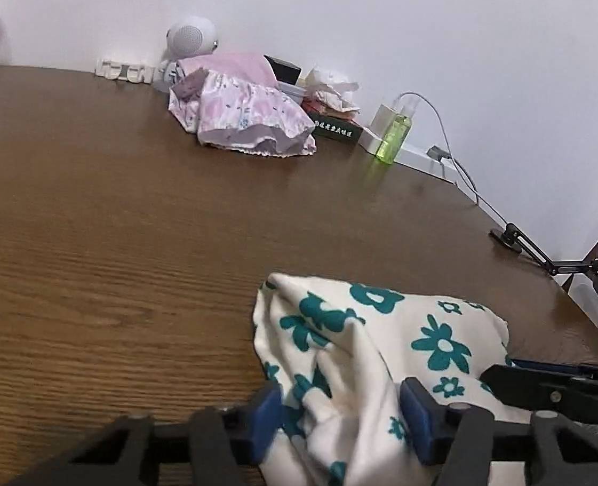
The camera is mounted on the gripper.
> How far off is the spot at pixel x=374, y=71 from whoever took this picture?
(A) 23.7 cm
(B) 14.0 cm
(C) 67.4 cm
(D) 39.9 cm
C
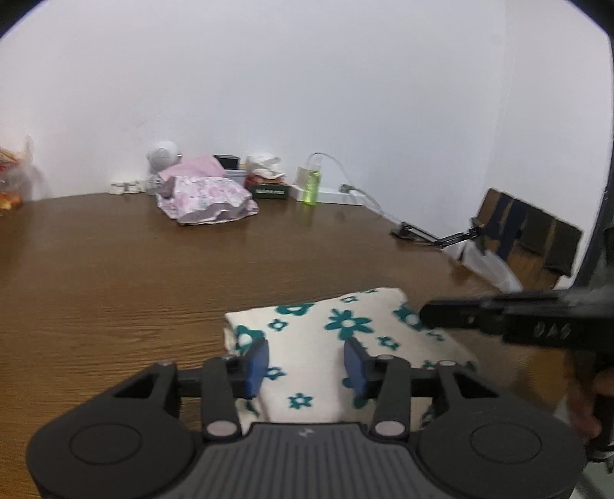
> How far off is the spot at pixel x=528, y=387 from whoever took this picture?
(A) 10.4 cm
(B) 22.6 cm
B
